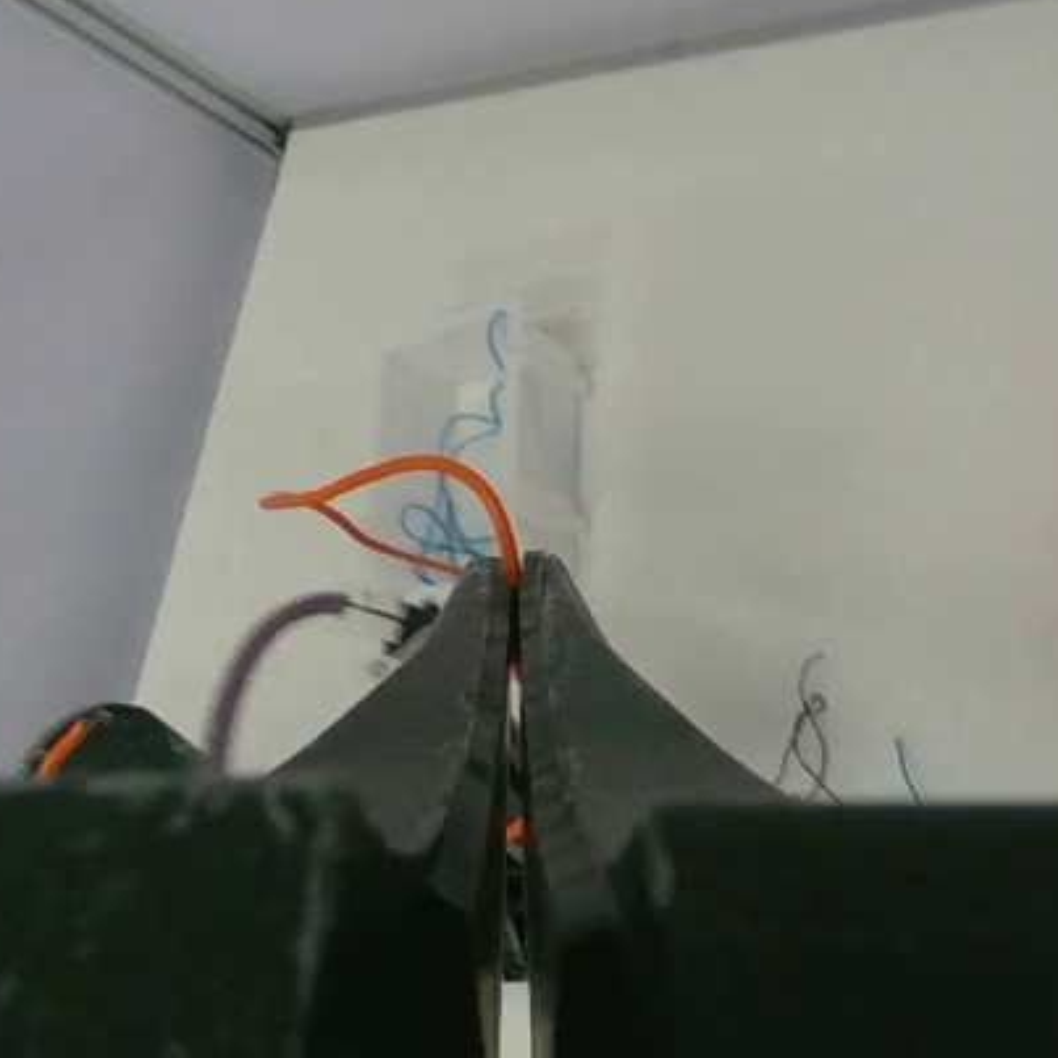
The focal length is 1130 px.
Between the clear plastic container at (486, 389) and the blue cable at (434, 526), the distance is 0.094 m.
